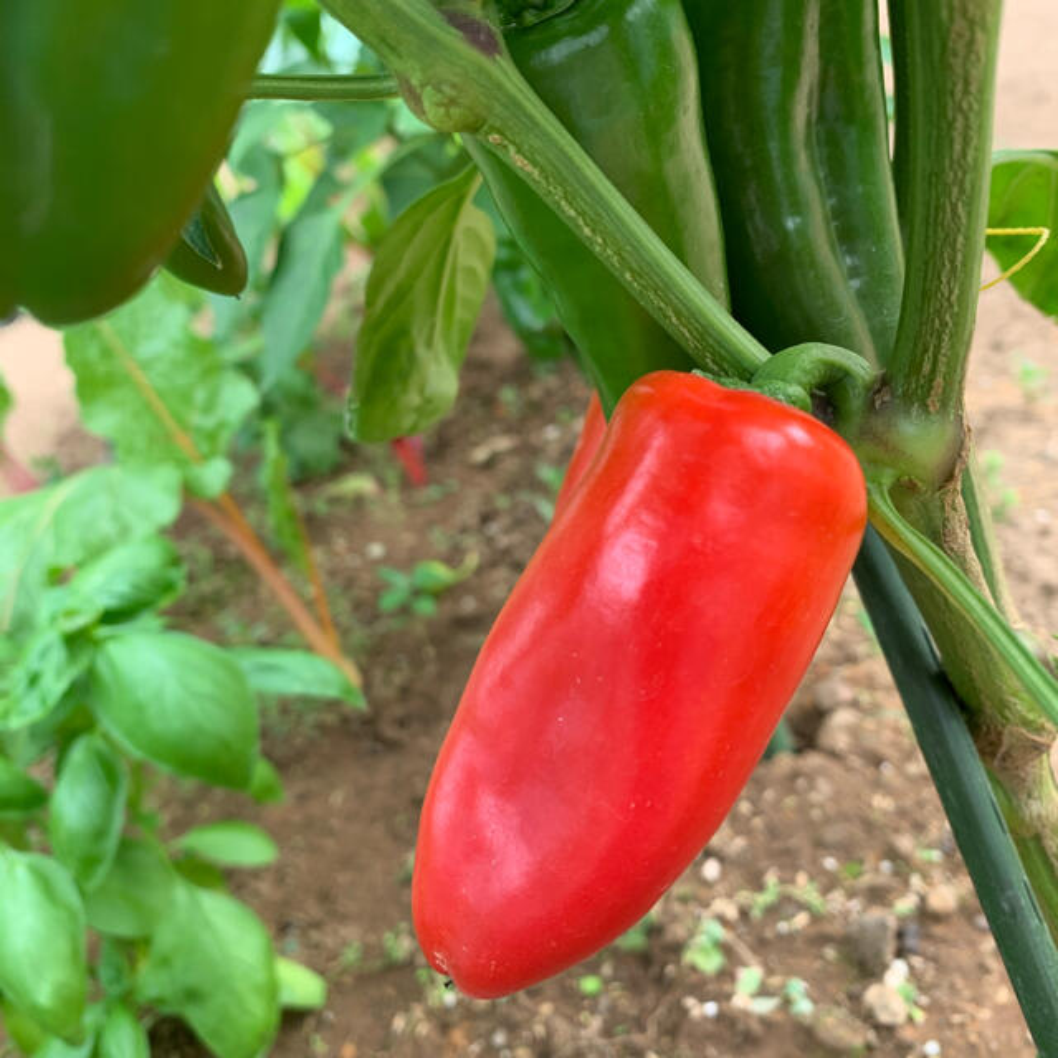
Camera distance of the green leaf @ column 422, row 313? Approx. 0.411 metres.
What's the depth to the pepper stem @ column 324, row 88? Approx. 0.309 metres.
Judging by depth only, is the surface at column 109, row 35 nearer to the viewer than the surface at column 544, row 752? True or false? True.
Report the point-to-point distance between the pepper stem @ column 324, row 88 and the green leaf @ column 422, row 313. Approx. 0.107 metres.
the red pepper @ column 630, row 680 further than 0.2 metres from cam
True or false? True.
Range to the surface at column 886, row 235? Approx. 0.332 metres.
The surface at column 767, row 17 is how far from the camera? Approx. 0.314 metres.
